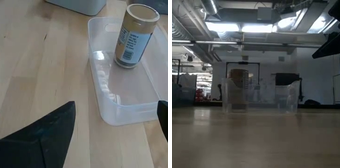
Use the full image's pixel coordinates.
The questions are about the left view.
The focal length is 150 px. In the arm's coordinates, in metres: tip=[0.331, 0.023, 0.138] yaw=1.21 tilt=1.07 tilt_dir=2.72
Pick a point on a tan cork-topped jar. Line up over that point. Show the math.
Tan cork-topped jar: at (135, 34)
Where the gripper would land: (97, 160)
Gap right in the image ≈ 0.051 m
Gap up in the image ≈ 0.175 m
Image right, in the arm's axes = (cos(yaw), sin(yaw)) = (cos(1.21), sin(1.21)) = (0.353, 0.936)
Image up, in the arm's axes = (-sin(yaw), cos(yaw)) = (-0.936, 0.353)
Move = gap right * image right + gap up * image up = 0.051 * (0.353, 0.936) + 0.175 * (-0.936, 0.353) = (-0.146, 0.110) m
Target = tip + move = (0.331, 0.023) + (-0.146, 0.110) = (0.185, 0.133) m
Distance to move = sqrt((-0.146)^2 + 0.110^2) = 0.183 m
Lined up to begin with (within 0.02 m)? 0.183 >= 0.02, so no
